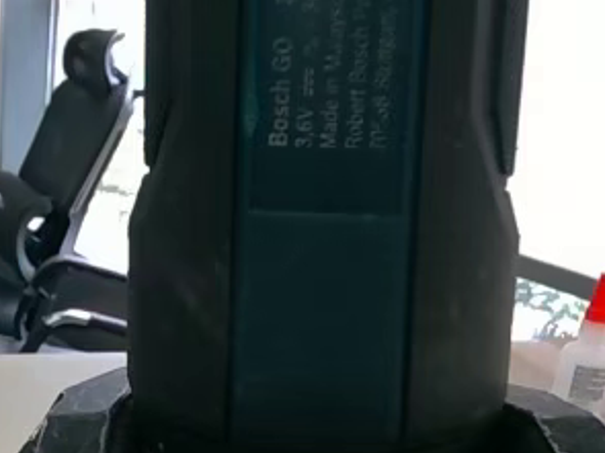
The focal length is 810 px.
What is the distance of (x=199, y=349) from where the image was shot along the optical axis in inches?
2.73

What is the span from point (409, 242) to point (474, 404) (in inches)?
0.66

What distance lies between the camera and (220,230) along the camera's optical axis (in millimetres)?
68

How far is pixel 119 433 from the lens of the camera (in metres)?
0.075

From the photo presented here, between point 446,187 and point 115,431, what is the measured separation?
3.8 centimetres

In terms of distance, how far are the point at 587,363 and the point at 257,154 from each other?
0.590 metres

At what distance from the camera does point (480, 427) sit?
0.239 feet

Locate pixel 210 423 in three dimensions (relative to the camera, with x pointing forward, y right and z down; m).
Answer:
(0.069, -0.008, 0.017)

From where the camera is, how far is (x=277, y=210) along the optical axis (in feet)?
0.219

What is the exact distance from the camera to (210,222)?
0.223 feet

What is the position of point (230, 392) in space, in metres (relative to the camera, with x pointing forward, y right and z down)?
(0.068, -0.006, 0.014)

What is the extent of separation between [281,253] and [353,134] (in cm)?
1.1

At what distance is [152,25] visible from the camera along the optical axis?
7.2cm

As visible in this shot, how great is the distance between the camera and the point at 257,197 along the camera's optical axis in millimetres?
67

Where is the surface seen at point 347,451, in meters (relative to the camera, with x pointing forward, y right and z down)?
(0.067, 0.004, 0.019)

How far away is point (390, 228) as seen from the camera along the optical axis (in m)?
0.067

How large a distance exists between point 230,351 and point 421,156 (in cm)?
2.3
